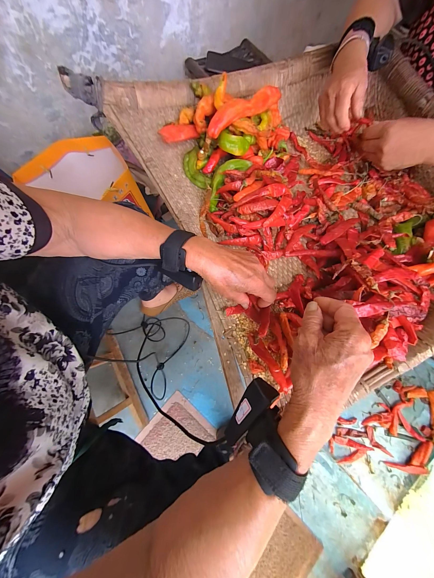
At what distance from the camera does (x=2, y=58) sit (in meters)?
0.467

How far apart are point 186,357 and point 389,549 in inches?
29.87

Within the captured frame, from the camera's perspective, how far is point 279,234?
1.285 ft

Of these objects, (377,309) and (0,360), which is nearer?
(0,360)

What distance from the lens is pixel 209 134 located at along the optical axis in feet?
1.215

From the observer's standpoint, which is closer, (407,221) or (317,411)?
(317,411)

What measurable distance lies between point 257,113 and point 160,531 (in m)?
0.588

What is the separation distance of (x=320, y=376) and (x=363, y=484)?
2.492 feet

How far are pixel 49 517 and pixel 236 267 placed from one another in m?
0.391

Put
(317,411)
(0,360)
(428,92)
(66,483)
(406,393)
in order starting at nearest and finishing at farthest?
(317,411), (0,360), (66,483), (428,92), (406,393)

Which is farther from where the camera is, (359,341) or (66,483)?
(66,483)

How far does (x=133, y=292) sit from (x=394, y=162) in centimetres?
53.3

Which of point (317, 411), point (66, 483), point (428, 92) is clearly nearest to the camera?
point (317, 411)

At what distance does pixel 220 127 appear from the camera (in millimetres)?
357

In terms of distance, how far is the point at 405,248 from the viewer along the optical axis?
0.356 meters

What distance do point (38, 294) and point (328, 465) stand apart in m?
0.867

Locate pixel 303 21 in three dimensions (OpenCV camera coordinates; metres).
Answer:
(0.338, -1.035, 0.766)

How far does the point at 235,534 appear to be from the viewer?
0.538 feet

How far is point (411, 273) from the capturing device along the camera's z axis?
306mm

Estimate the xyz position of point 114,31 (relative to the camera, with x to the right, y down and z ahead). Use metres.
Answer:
(-0.268, -0.684, 0.546)

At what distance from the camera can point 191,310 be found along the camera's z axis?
0.751 meters

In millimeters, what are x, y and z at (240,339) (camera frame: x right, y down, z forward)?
(40, 80, 332)

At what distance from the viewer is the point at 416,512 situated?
56.9 centimetres
